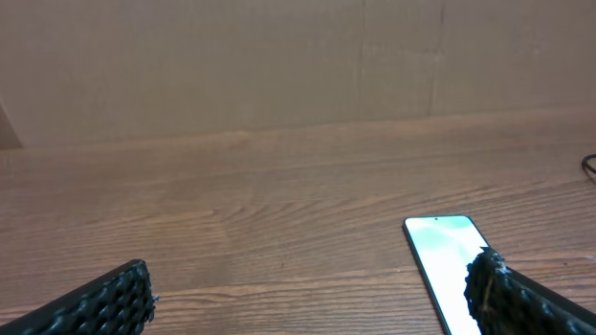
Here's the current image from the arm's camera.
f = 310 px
Of the spot at pixel <171, 78> and the spot at pixel <446, 209>, the lower depth value goes to the spot at pixel <446, 209>.
The vector from the spot at pixel <165, 276> to the spot at pixel <568, 277> has a length of 38.5 cm.
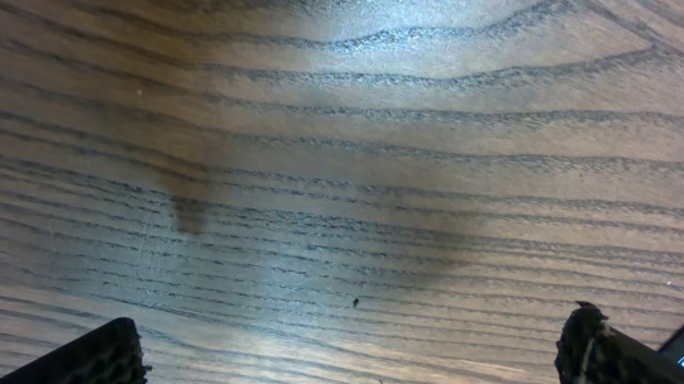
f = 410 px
Of the spot at pixel <207, 310> and the spot at pixel <89, 171>, the lower depth value goes to the spot at pixel <89, 171>.
The vector from the spot at pixel <387, 28> to the spot at pixel <207, 310> has a length of 9.8 cm.
